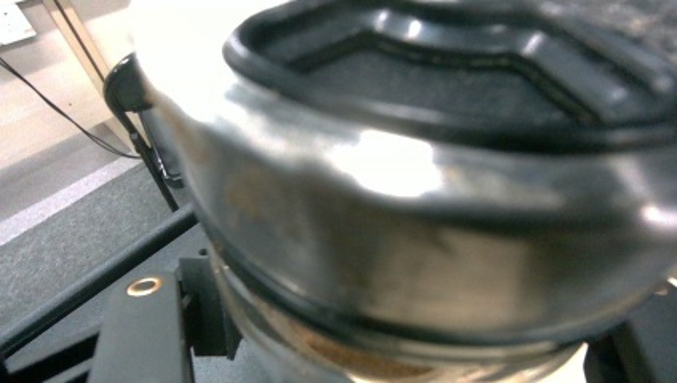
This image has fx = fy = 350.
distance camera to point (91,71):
6.4 ft
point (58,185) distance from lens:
4.7 ft
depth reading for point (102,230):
4.2 ft
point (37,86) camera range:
5.8 ft
